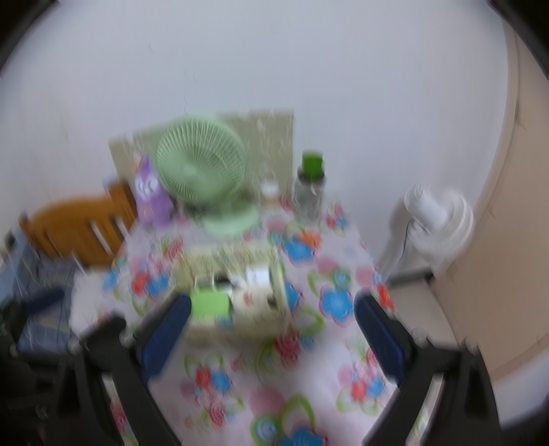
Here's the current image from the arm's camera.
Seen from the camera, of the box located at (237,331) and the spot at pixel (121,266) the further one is the spot at pixel (121,266).
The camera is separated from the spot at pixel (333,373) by 29.7 centimetres.
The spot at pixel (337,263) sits 48.3 centimetres from the camera.
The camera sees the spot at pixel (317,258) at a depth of 49.9 centimetres.
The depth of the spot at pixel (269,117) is 52.7 centimetres.
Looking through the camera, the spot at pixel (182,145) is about 34.9 centimetres away.
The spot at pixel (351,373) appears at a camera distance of 29.3 centimetres.
